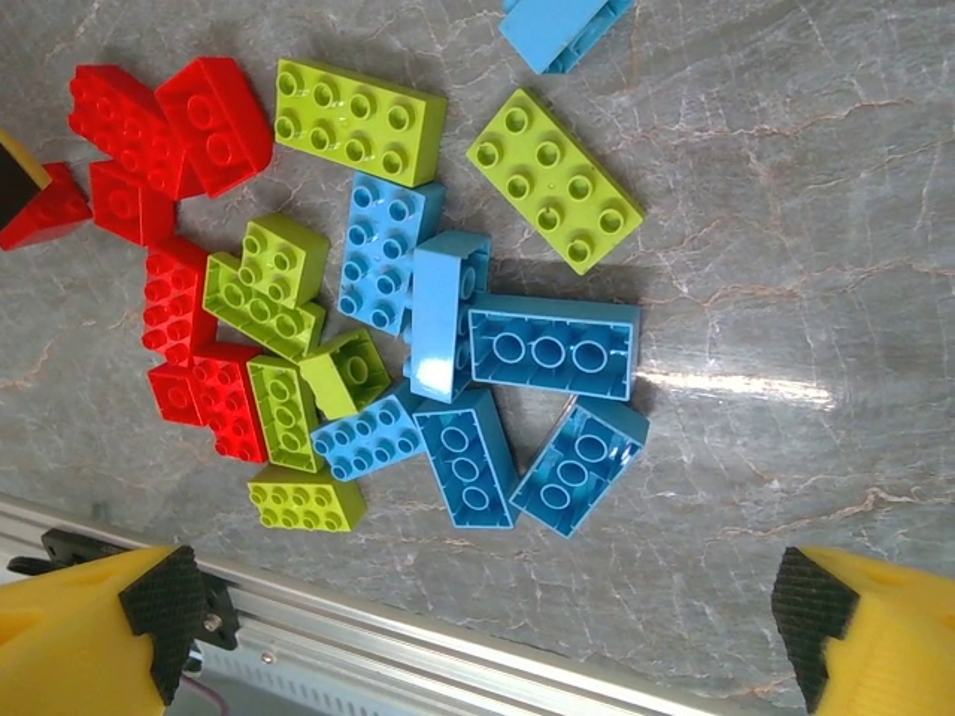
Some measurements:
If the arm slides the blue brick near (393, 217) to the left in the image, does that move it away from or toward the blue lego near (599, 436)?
Away from
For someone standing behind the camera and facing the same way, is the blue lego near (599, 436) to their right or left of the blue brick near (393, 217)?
Right
